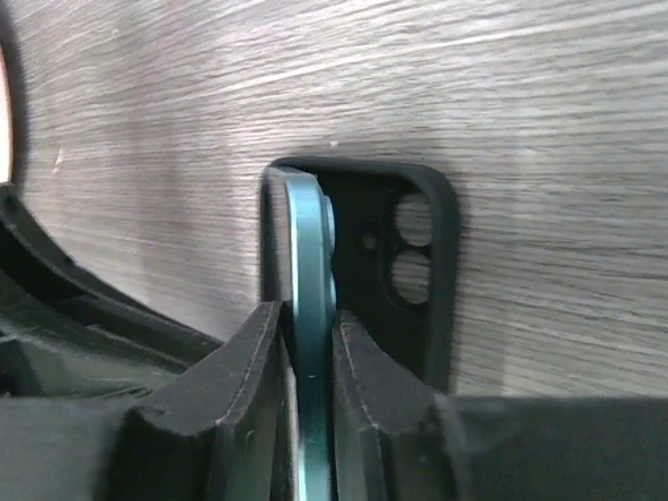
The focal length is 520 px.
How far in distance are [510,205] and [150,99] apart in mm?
176

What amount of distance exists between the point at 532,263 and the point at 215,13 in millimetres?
149

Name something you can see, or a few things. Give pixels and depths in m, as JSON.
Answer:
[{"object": "black phone case", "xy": [440, 323], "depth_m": 0.148}, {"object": "teal phone", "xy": [315, 245], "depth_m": 0.116}]

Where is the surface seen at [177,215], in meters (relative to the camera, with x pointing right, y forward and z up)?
(-0.073, 0.238, 0.016)

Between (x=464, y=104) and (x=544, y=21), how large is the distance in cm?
2.6

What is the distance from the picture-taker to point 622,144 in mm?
114

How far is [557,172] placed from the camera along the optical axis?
0.12 m

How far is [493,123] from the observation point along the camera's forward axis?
132mm

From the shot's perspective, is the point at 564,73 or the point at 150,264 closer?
the point at 564,73

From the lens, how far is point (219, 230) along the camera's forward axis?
0.715ft

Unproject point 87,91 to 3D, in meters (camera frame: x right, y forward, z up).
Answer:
(-0.136, 0.278, 0.087)

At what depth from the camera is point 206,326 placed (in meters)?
0.24

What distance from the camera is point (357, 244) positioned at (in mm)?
166

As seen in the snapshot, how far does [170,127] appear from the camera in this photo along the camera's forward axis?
0.23 metres

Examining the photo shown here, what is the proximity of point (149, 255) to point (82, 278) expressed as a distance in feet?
0.22

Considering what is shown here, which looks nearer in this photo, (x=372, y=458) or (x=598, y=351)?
(x=372, y=458)

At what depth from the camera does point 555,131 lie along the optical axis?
123 millimetres

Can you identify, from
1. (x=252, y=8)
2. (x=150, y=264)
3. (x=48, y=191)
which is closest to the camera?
(x=252, y=8)
